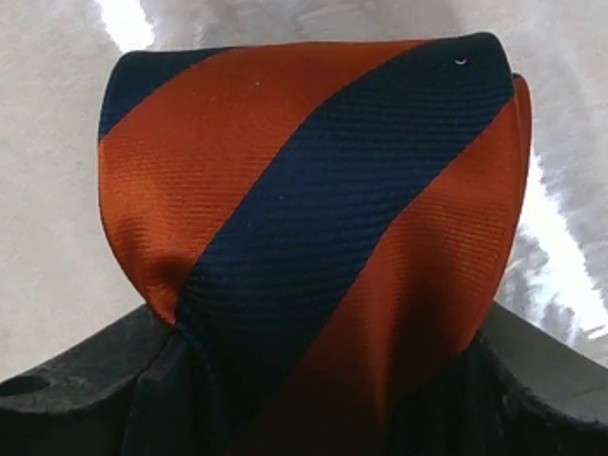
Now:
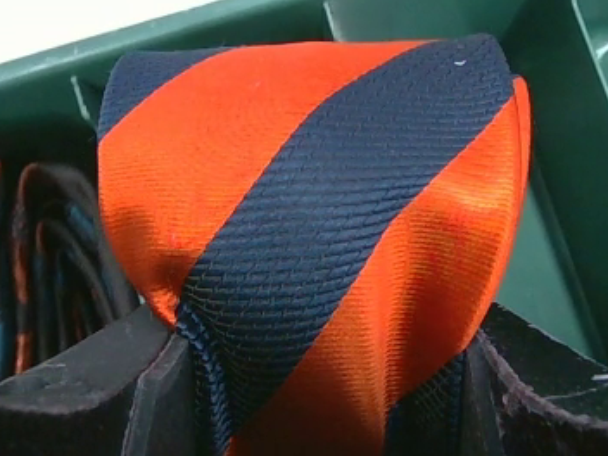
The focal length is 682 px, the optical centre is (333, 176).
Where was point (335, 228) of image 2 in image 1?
moved
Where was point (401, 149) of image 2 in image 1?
moved
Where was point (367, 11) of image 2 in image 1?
out of view
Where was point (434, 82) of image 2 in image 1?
moved
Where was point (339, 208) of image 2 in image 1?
moved
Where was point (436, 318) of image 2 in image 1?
moved
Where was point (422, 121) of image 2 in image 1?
moved
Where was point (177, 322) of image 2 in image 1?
on the gripper
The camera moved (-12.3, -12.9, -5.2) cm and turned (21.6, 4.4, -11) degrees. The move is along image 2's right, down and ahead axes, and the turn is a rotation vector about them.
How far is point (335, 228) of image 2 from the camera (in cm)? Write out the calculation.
In image 1: it moved, so can't triangulate
Estimated depth ≈ 8.5 cm
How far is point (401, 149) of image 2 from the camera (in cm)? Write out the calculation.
In image 1: it moved, so can't triangulate
Estimated depth ≈ 9.0 cm
